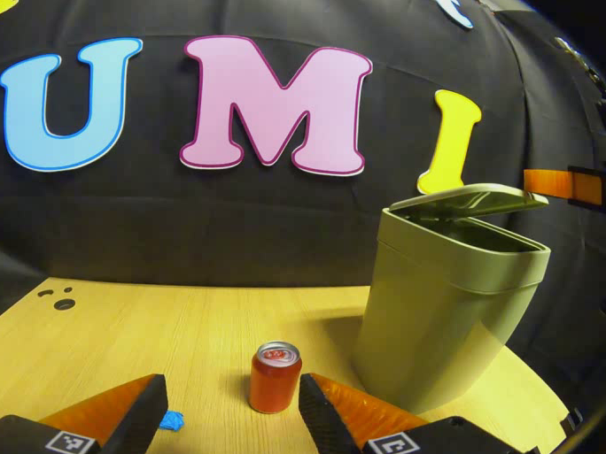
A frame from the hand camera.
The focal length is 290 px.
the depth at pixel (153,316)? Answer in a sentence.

Relative to the camera, pixel (153,316) sits at a depth of 48.7 cm.

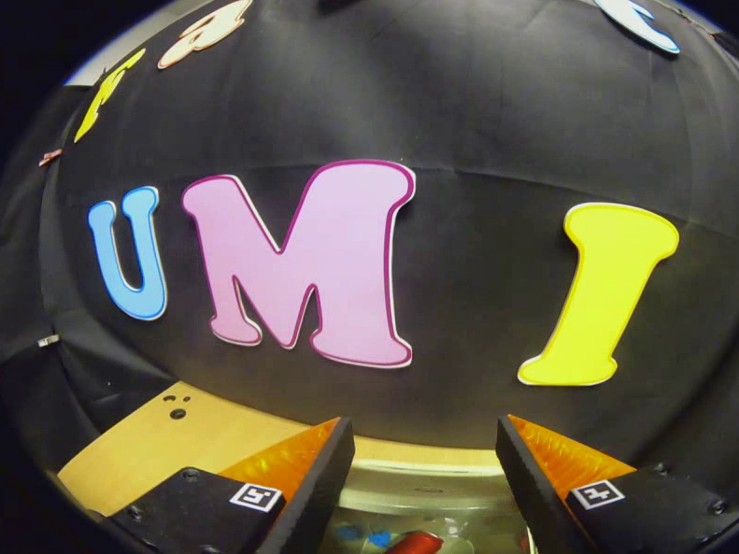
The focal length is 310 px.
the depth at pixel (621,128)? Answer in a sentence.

Relative to the camera, pixel (621,128) sits at a depth of 20.0 cm.

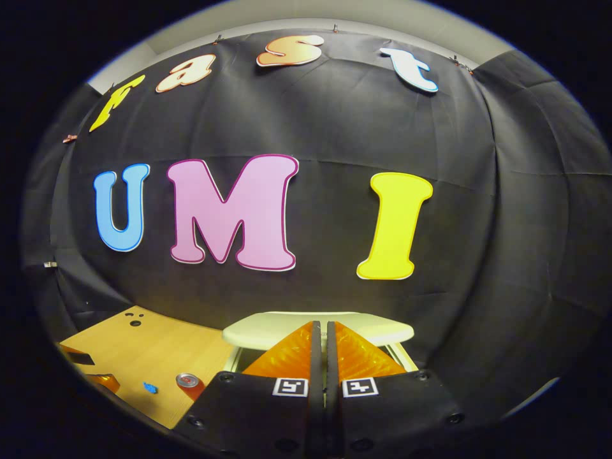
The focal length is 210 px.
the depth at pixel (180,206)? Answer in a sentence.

Relative to the camera, pixel (180,206) sits at a depth of 46.0 cm.

